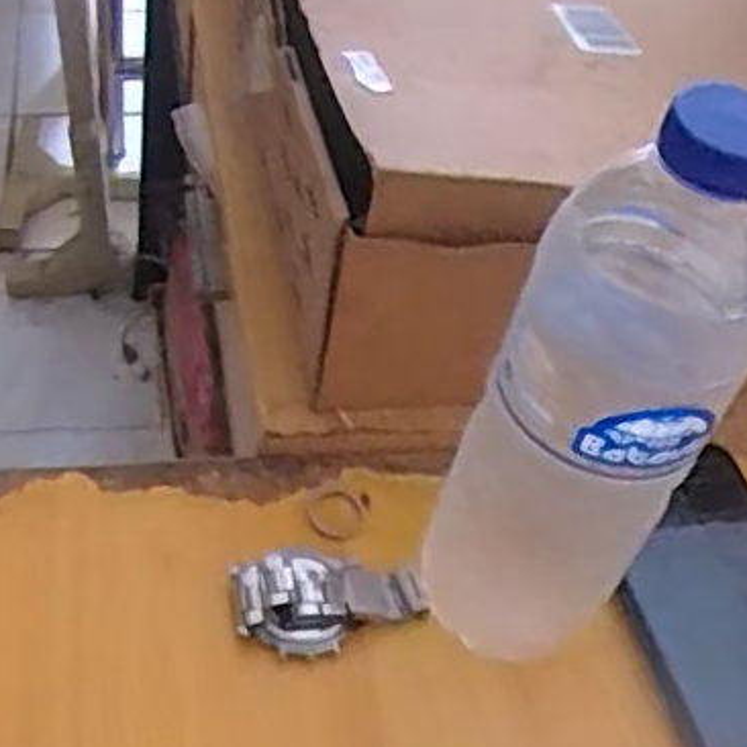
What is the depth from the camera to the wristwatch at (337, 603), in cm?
40.7
